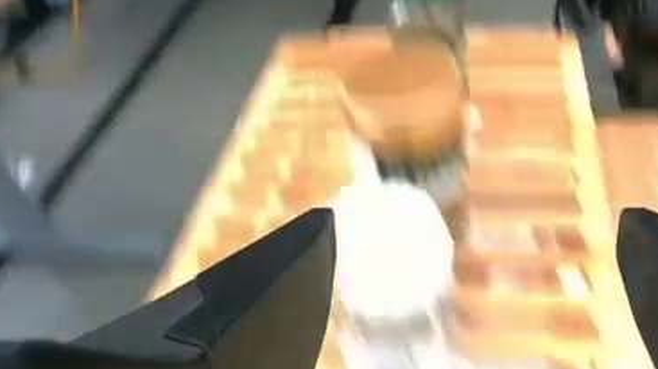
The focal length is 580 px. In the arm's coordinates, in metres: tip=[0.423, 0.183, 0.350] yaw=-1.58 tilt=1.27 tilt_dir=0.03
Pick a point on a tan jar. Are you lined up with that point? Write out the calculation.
Tan jar: pixel (402, 90)
Going straight down, the gripper lands: below the image
Gap right in the image ≈ -0.024 m
Gap up in the image ≈ 0.147 m
Image right, in the arm's axes = (cos(yaw), sin(yaw)) = (cos(-1.58), sin(-1.58)) = (-0.009, -1.000)
Image up, in the arm's axes = (-sin(yaw), cos(yaw)) = (1.000, -0.009)
Move = gap right · image right + gap up · image up = -0.024 · (-0.009, -1.000) + 0.147 · (1.000, -0.009) = (0.147, 0.023) m
New position = tip + move = (0.423, 0.183) + (0.147, 0.023) = (0.570, 0.206) m
Distance to move = √(0.147² + 0.023²) = 0.149 m
Lined up (within 0.02 m)? 0.149 ≥ 0.02, so no
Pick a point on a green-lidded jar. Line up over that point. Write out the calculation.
Green-lidded jar: pixel (425, 11)
Going straight down, the gripper lands: below the image
Gap right in the image ≈ -0.013 m
Gap up in the image ≈ 0.256 m
Image right, in the arm's axes = (cos(yaw), sin(yaw)) = (cos(-1.58), sin(-1.58)) = (-0.009, -1.000)
Image up, in the arm's axes = (-sin(yaw), cos(yaw)) = (1.000, -0.009)
Move = gap right · image right + gap up · image up = -0.013 · (-0.009, -1.000) + 0.256 · (1.000, -0.009) = (0.256, 0.011) m
New position = tip + move = (0.423, 0.183) + (0.256, 0.011) = (0.679, 0.194) m
Distance to move = √(0.256² + 0.011²) = 0.256 m
Lined up before the move (within 0.02 m)? 0.256 ≥ 0.02, so no
